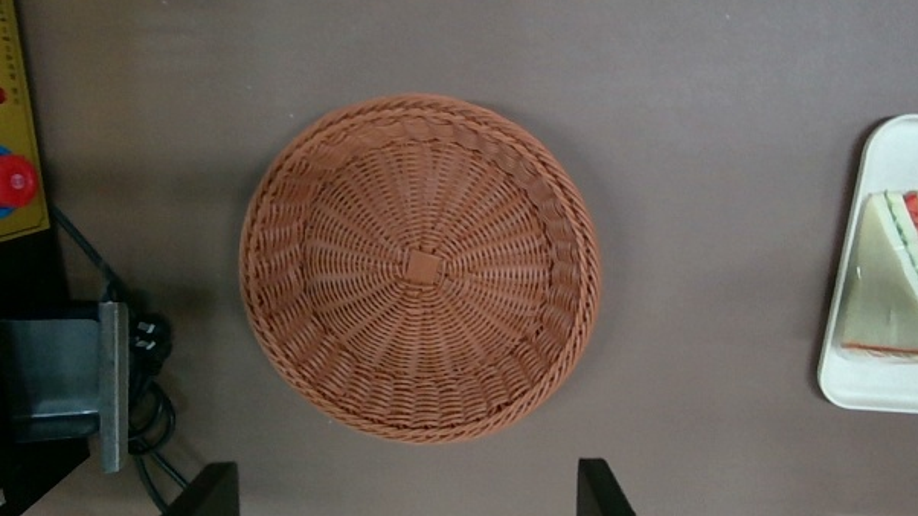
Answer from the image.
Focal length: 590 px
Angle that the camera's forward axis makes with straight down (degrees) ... 16
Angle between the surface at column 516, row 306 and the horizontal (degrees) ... 5
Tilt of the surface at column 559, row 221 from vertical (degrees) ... 28
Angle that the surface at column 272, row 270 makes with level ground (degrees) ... 56
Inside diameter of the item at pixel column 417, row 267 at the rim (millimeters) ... 274
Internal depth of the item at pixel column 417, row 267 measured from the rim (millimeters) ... 47
